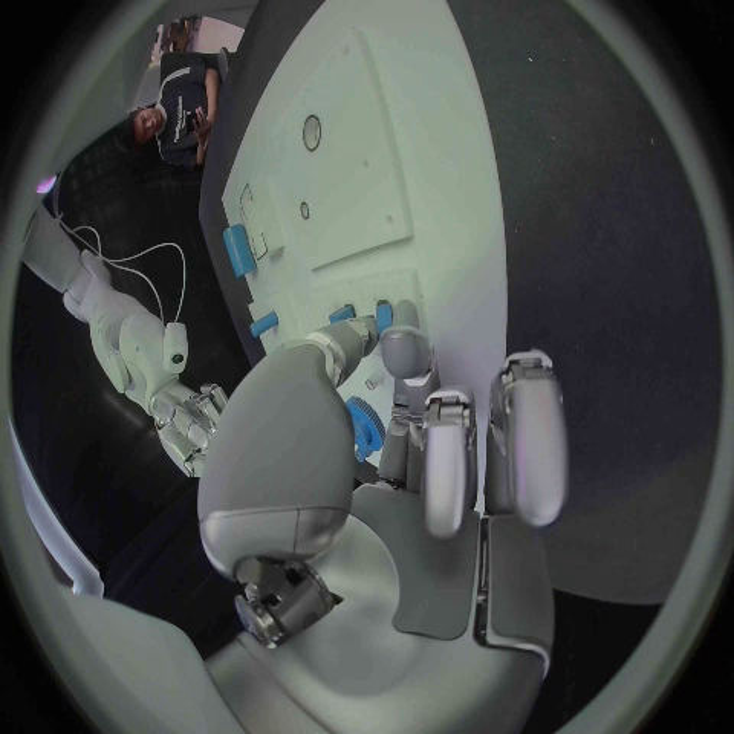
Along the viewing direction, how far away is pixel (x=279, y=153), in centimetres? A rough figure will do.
14 centimetres.
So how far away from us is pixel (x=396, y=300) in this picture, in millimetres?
137 millimetres.
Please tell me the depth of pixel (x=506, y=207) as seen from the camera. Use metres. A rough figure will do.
0.08 metres.
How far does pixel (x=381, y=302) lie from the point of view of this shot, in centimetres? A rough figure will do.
14 centimetres.
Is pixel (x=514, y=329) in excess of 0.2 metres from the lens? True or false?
False.
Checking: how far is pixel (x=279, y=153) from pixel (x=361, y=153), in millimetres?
105 millimetres.
